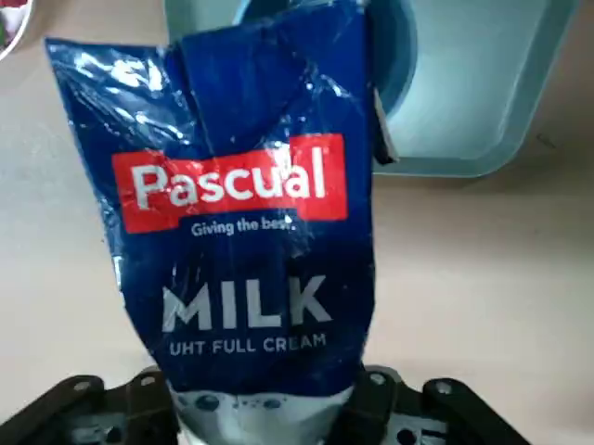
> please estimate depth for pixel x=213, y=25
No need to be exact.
It's roughly 24 cm from the lens.
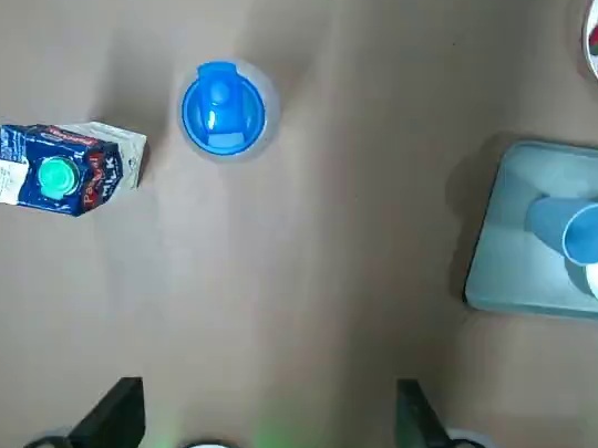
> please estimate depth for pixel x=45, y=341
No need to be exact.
It's roughly 62 cm from the lens.
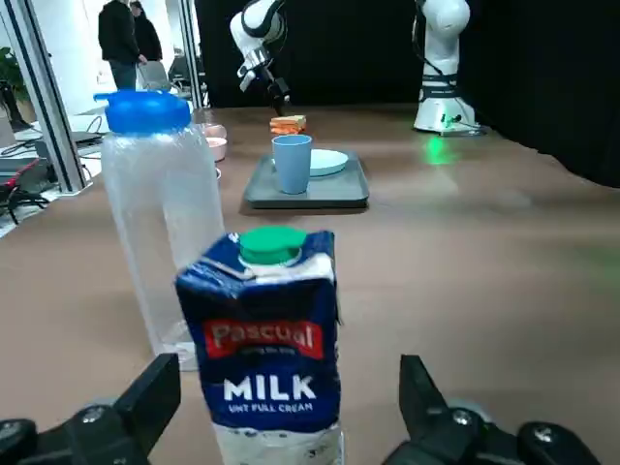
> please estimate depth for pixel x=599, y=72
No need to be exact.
It's roughly 84 cm from the lens.
